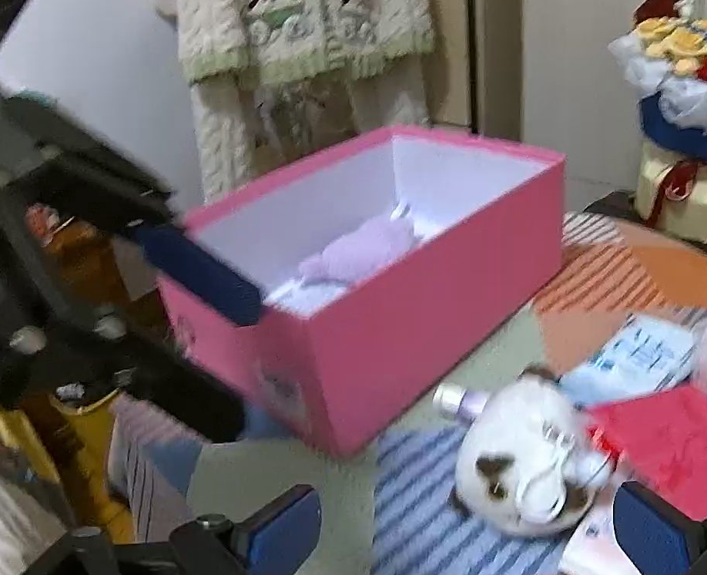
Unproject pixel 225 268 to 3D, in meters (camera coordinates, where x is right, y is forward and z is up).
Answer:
(-0.049, 0.216, 0.008)

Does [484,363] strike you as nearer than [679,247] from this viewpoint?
Yes

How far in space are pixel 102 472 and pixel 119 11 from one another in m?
1.206

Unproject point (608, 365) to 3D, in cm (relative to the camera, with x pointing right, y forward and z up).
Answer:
(16.6, 34.6, -4.9)

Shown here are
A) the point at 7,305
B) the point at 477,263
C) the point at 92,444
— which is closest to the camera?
the point at 7,305

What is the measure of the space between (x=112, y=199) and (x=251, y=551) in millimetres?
152

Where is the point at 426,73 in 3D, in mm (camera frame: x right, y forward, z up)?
(161, 1356, 534)

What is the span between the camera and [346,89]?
4.458 feet

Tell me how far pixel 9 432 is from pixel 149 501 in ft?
2.809

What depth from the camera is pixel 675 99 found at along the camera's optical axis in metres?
0.645

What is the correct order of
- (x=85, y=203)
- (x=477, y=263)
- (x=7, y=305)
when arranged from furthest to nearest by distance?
(x=477, y=263) > (x=85, y=203) > (x=7, y=305)

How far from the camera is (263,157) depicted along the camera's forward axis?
1.675 meters

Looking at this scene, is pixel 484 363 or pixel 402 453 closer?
pixel 402 453

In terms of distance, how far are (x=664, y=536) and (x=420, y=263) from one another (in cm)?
26.4

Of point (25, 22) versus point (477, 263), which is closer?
point (477, 263)

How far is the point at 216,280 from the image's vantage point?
0.702 ft

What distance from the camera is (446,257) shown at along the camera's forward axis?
363 mm

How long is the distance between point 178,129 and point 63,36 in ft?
1.592

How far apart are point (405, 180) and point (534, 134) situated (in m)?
0.642

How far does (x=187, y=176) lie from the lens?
1743 millimetres

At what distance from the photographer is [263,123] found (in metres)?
1.662

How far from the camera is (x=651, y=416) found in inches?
10.51

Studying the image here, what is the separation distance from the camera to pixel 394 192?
24.18 inches
